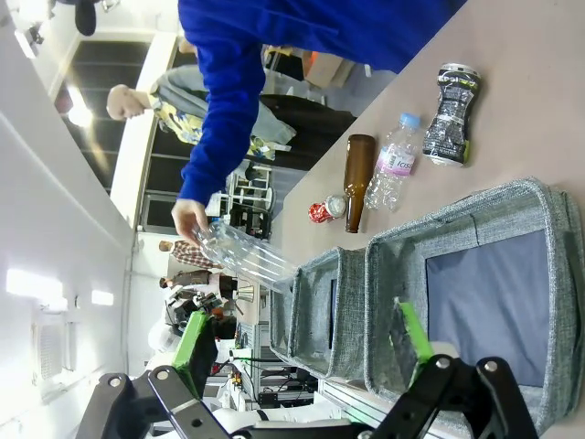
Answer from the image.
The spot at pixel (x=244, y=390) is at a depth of seven feet.
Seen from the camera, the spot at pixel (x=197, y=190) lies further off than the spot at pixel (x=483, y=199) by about one foot.
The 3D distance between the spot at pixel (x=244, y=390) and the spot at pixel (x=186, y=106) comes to six feet.
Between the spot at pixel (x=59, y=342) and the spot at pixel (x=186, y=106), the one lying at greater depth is the spot at pixel (x=59, y=342).
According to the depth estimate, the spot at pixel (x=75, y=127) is thirteen feet from the camera.
